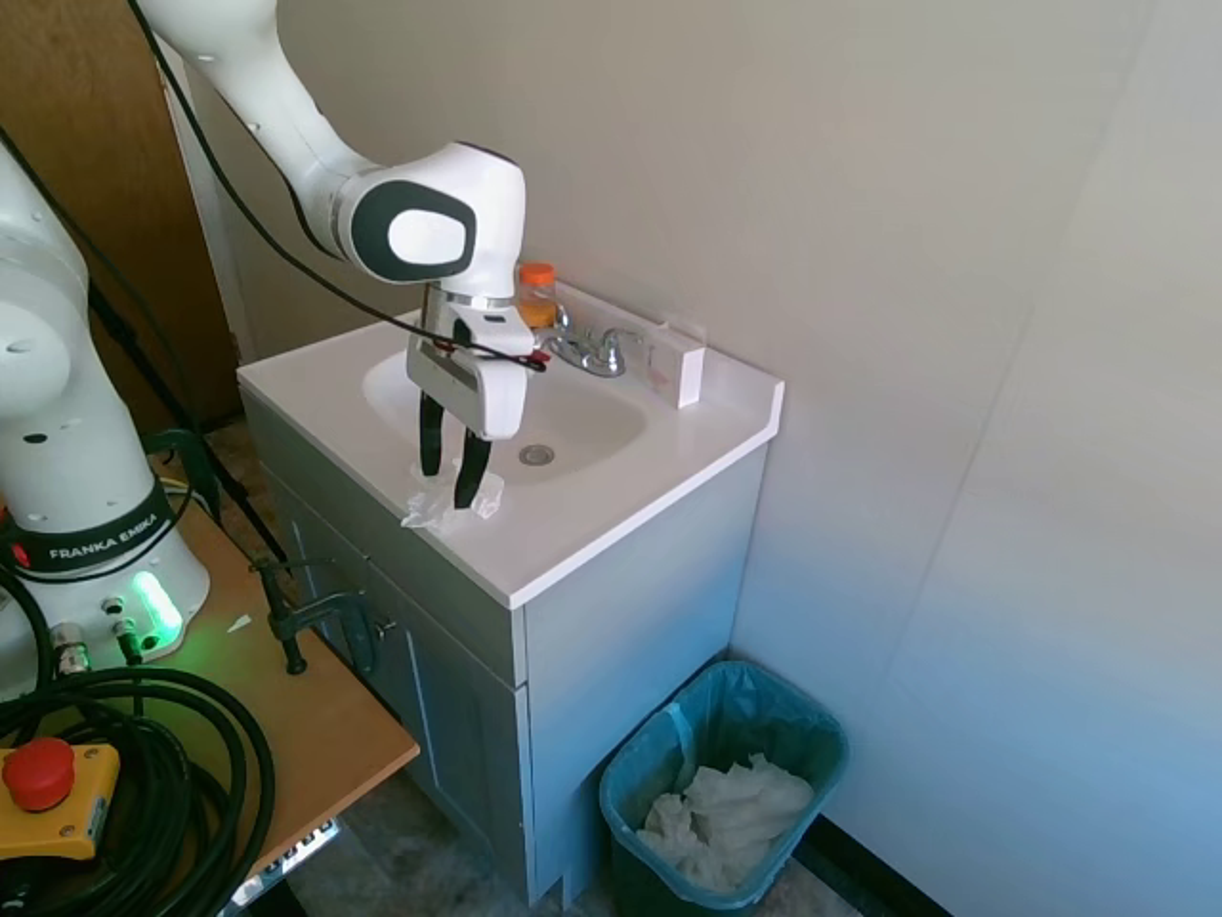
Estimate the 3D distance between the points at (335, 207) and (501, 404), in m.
0.221
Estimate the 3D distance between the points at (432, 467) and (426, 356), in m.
0.128
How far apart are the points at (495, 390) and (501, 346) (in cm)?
4.1
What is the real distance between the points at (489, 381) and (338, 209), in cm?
19.3
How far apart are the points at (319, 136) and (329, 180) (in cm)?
4.2
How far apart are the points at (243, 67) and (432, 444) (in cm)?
39.2
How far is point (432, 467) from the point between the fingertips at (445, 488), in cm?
4.0
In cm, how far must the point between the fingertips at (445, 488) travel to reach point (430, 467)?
4.1
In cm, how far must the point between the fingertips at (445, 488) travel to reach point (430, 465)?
4.1
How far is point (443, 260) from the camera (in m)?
0.658
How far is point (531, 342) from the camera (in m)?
0.714
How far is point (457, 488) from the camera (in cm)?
77.6
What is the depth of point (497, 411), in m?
0.704
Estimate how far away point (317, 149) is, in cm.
68.1
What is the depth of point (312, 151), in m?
0.678
